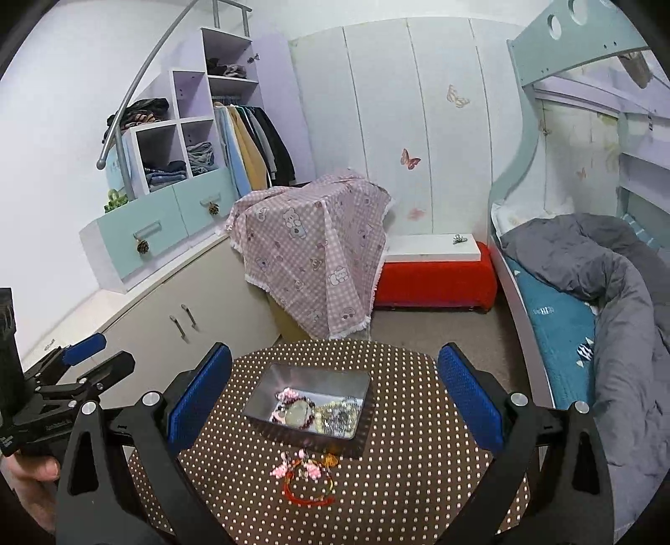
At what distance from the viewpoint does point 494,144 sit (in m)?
1.18

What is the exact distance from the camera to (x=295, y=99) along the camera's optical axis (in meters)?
1.35

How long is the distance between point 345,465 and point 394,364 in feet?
0.58

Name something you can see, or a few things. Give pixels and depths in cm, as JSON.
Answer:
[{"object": "metal tin", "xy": [268, 390], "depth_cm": 32.7}, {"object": "brown polka-dot cloth", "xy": [411, 453], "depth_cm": 24.6}, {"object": "pale stone", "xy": [295, 413], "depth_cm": 32.5}]

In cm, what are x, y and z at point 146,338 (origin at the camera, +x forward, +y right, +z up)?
(69.3, -63.5, -22.3)

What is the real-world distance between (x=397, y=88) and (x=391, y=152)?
1.376ft

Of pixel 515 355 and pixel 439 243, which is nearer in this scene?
pixel 515 355

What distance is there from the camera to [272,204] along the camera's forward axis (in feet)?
3.66

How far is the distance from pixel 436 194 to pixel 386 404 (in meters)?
1.45

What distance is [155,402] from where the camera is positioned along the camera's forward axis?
0.06m

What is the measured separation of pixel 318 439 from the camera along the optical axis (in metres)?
0.24

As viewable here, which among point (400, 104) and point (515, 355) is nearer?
point (515, 355)

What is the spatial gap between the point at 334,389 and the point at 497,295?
1538 mm

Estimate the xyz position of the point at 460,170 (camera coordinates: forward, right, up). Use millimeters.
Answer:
(1345, 770, 619)

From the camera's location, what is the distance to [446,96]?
1.14m

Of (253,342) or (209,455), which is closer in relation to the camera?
(209,455)

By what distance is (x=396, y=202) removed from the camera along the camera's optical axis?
1581 millimetres

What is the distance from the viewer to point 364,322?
3.534 ft
